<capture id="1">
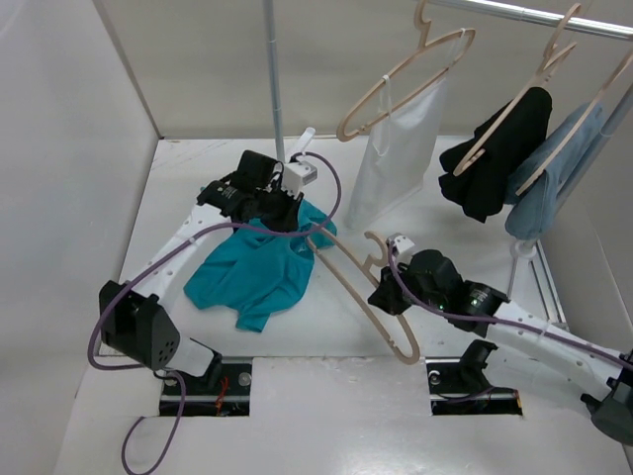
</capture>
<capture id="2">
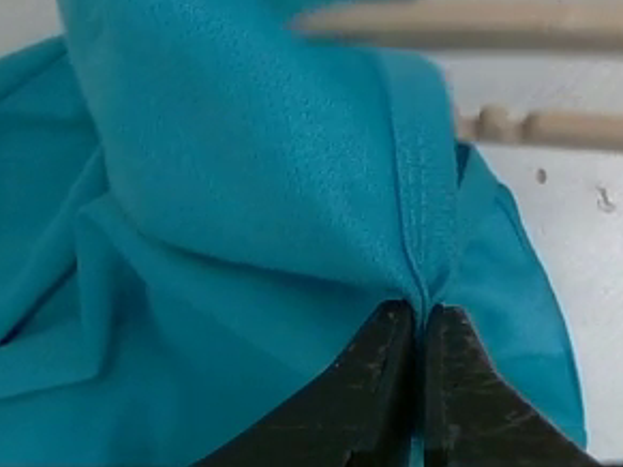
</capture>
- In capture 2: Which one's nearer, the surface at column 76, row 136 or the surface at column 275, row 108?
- the surface at column 275, row 108
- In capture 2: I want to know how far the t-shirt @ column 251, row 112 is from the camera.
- 16.0 cm
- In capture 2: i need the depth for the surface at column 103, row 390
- 30.4 cm
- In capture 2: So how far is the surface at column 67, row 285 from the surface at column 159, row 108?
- 15.6 cm
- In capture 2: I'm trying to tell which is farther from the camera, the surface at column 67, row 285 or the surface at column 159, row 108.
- the surface at column 67, row 285
